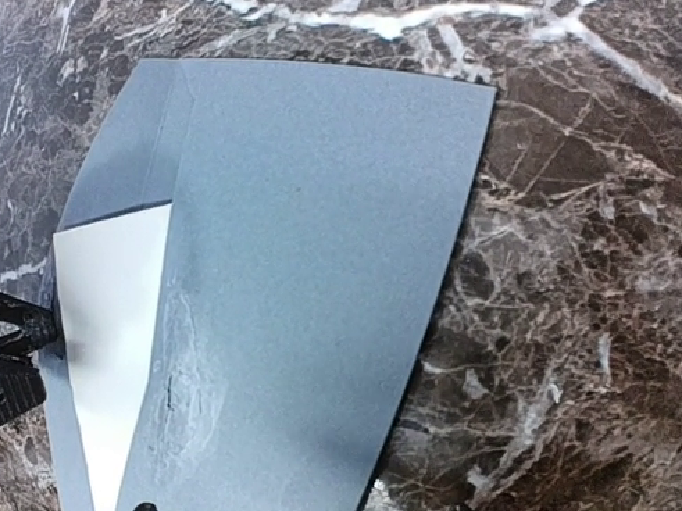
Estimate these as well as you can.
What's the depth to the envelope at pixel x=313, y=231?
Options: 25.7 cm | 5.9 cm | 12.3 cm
12.3 cm
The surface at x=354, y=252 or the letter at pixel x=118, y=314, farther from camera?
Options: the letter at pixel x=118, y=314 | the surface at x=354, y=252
the letter at pixel x=118, y=314
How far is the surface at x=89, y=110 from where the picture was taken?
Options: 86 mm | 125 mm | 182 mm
182 mm
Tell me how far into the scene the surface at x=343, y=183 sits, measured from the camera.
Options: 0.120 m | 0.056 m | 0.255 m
0.120 m
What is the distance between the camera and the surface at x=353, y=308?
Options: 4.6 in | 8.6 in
4.6 in
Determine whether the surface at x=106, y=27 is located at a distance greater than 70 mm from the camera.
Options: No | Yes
Yes
